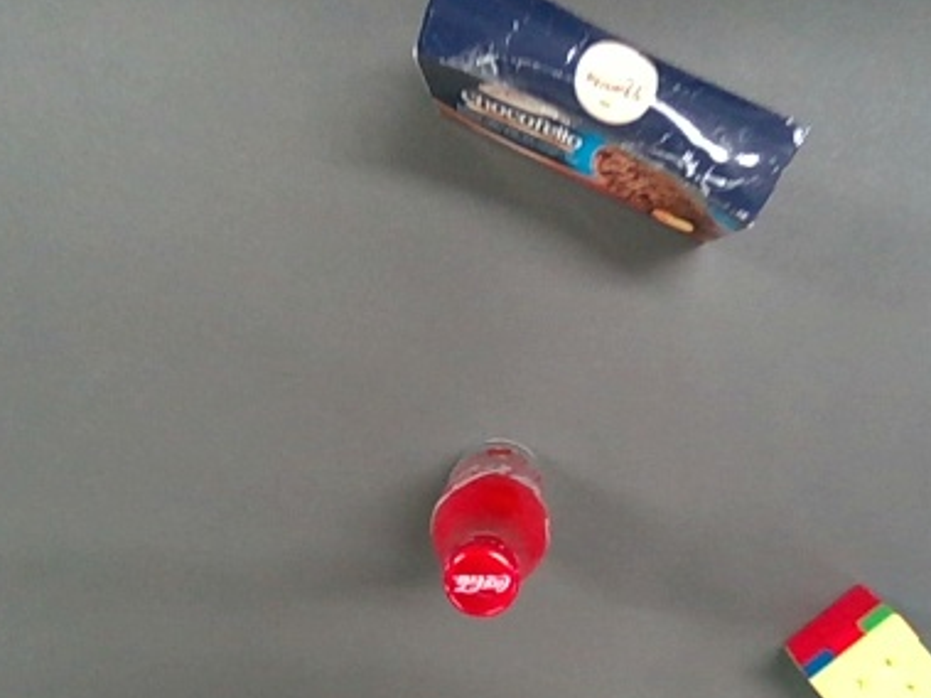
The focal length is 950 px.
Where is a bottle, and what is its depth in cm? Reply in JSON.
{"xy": [492, 519], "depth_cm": 36.8}
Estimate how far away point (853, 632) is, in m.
0.49
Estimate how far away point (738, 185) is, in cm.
37.2
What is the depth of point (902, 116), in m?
0.48
